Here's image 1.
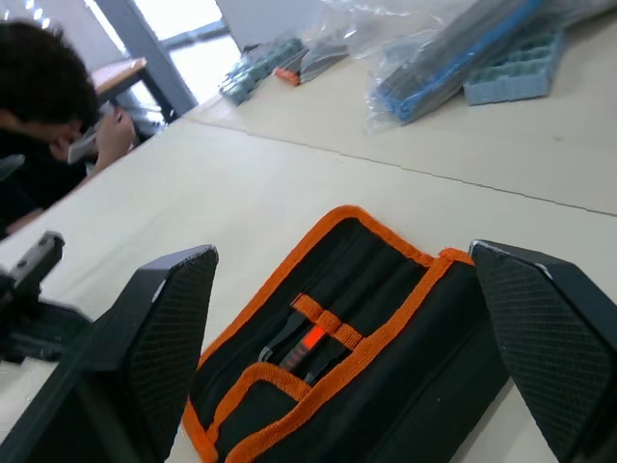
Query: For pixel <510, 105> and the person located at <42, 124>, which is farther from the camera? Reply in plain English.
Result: In terms of distance to the camera, between pixel <510, 105> and the person located at <42, 124> the larger belongs to the person located at <42, 124>.
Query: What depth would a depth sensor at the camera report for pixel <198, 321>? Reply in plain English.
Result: Seen from the camera, pixel <198, 321> lies at a depth of 87 millimetres.
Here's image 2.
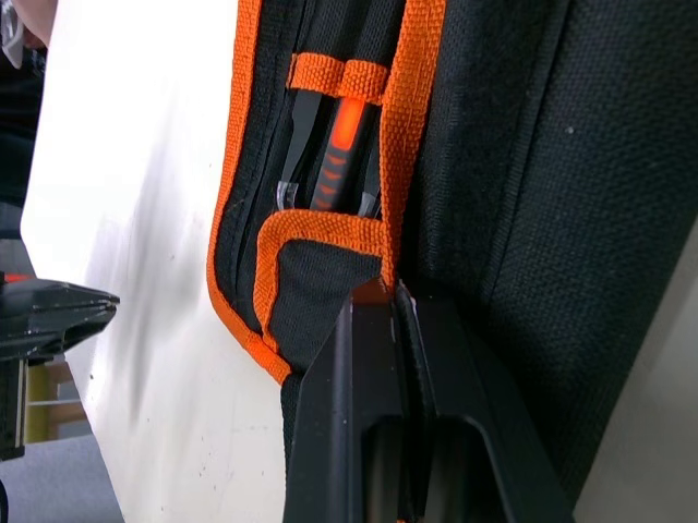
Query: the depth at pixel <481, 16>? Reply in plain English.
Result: Pixel <481, 16> appears at a camera distance of 80 millimetres.
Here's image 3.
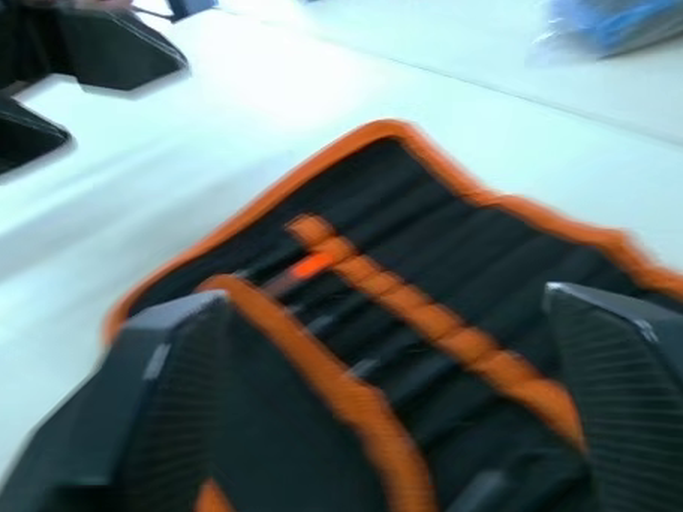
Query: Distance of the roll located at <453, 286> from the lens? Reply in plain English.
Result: The range from the camera to the roll located at <453, 286> is 220 millimetres.
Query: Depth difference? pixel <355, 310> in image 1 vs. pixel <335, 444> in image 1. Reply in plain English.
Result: The range offset of pixel <355, 310> in image 1 beyond pixel <335, 444> in image 1 is 59 millimetres.
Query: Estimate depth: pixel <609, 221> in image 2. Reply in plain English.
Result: Pixel <609, 221> in image 2 has a depth from the camera of 70 millimetres.
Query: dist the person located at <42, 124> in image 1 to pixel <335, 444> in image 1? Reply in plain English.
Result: In the real scene, the person located at <42, 124> in image 1 and pixel <335, 444> in image 1 are separated by 967 millimetres, point to point.
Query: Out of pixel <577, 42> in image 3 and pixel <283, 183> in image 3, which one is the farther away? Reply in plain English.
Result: Of pixel <577, 42> in image 3 and pixel <283, 183> in image 3, the one farther from the camera is pixel <577, 42> in image 3.
